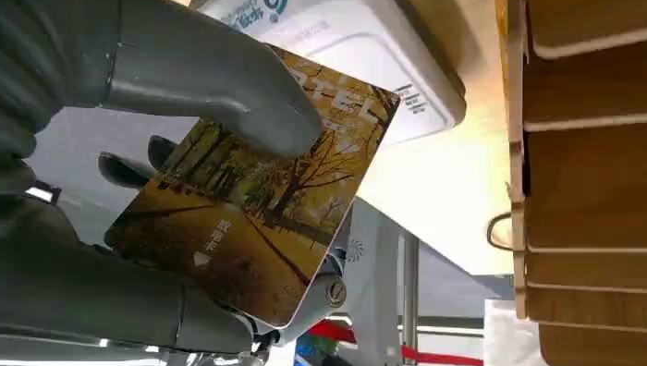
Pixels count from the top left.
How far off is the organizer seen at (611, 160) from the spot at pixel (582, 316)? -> Approx. 69 mm
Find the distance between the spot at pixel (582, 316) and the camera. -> Approx. 173 mm
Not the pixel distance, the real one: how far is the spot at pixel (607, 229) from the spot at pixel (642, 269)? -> Approx. 26 mm
